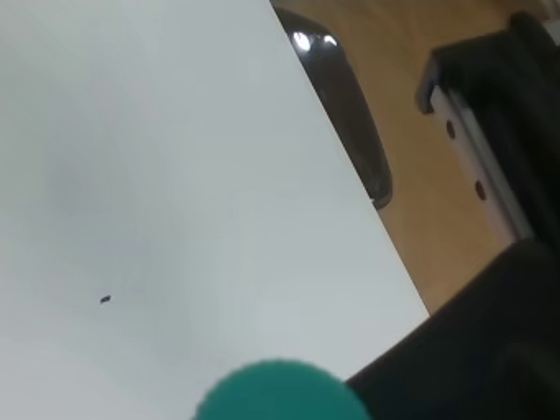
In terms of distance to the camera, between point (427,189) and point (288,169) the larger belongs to point (427,189).
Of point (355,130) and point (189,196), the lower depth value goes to point (189,196).
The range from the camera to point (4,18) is 430 mm.
